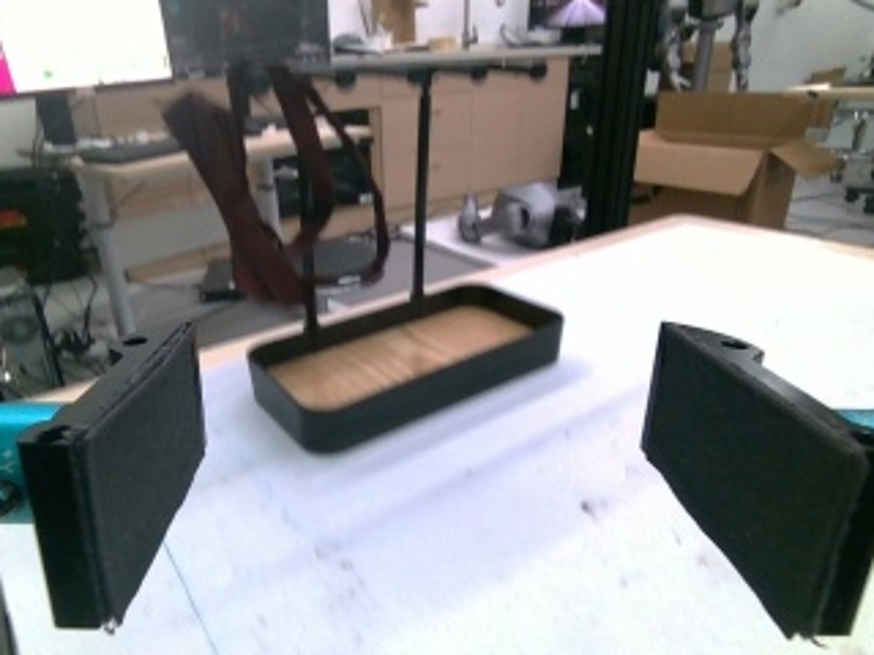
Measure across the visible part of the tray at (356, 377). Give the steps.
Actual span ≈ 20.9 cm
Edges: (264, 409), (561, 315)
Span in pixels = √((561 - 264)² + (409 - 315)²) = 312 px
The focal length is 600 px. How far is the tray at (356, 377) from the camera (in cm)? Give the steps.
Depth = focal length × actual span / span in pixels = 600 × 20.9 / 312 = 40.2 cm
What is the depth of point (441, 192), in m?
3.274
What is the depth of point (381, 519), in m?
0.276
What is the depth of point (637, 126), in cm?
145.1
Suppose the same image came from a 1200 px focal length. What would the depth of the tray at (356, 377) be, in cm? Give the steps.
Depth = focal length × actual span / span in pixels = 1200 × 20.9 / 312 = 80.4 cm
